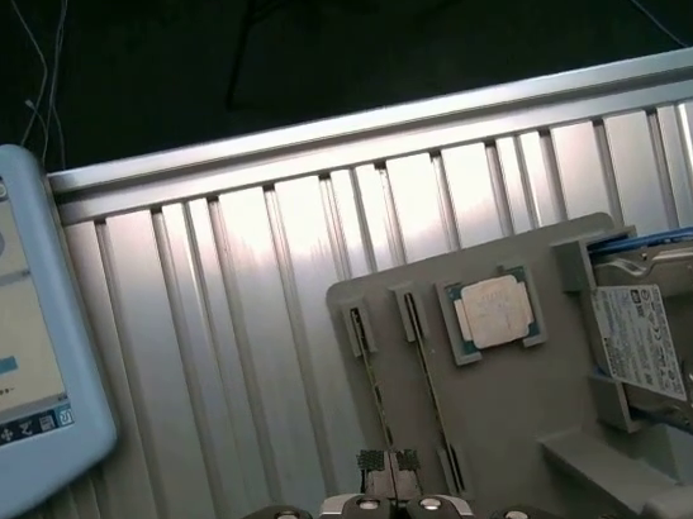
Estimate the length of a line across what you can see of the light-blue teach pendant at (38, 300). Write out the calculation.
Real size ~ 21.8 cm
Edges: (38, 163), (38, 504)
Apparent size = 504 - 163 = 341 px
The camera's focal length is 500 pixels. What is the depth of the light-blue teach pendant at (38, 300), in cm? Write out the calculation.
Distance = focal length * real size / apparent size = 500 * 21.8 / 341 = 32.0 cm
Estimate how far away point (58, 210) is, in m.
0.344
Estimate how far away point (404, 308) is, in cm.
32.3
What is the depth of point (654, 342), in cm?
26.7
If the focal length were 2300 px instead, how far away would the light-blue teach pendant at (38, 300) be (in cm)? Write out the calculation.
Distance = focal length * real size / apparent size = 2300 * 21.8 / 341 = 147.0 cm
